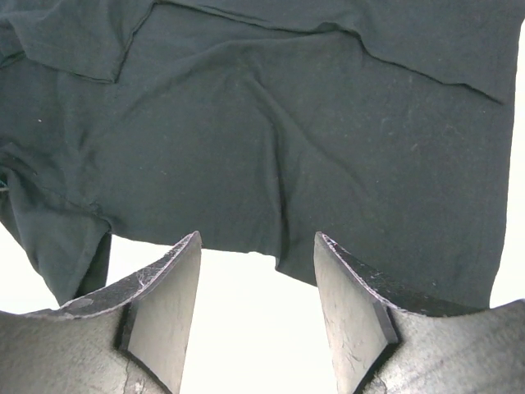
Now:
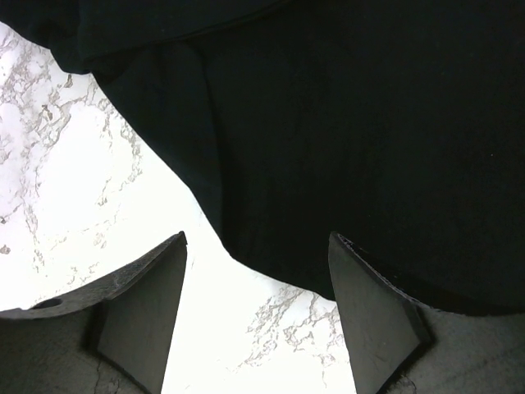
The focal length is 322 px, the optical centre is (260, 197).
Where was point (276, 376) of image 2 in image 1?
[253, 348]
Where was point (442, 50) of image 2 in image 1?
[347, 122]
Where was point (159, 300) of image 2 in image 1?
on the gripper
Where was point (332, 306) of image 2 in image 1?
[291, 288]
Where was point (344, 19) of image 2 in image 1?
[288, 102]
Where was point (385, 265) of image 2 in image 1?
on the gripper
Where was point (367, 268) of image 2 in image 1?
on the gripper
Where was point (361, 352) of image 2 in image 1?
on the gripper
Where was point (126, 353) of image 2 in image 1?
on the gripper
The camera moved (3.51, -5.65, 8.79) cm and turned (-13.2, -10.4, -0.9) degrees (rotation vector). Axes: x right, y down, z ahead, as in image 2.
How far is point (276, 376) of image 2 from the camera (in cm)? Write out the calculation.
Same point in image 1: (253, 348)
Lens distortion: small
With the camera's turn undone = (253, 348) rotated by (13.2, 10.4, 0.9) degrees = (309, 266)
Disparity in y = 266 − 376 = -110 px
Pixels from centre = 266 − 197 = 69 px
Depth = (focal length × move down − pixels from centre × move ahead) / disparity = (322 × (-5.65) − 69 × 8.79) / (-110) = (-1819.3 − 606.51) / (-110) = -2425.81 / (-110) = 22.1 cm
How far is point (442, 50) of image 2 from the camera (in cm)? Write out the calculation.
Same point in image 1: (347, 122)
Lens distortion: small
With the camera's turn undone = (347, 122) rotated by (13.2, 10.4, 0.9) degrees = (427, 31)
Disparity in y = 31 − 50 = -19 px
Pixels from centre = 31 − 197 = -166 px
Depth = (focal length × move down − pixels from centre × move ahead) / disparity = (322 × (-5.65) − (-166) × 8.79) / (-19) = (-1819.3 − (-1459.14)) / (-19) = -360.16 / (-19) = 19.0 cm
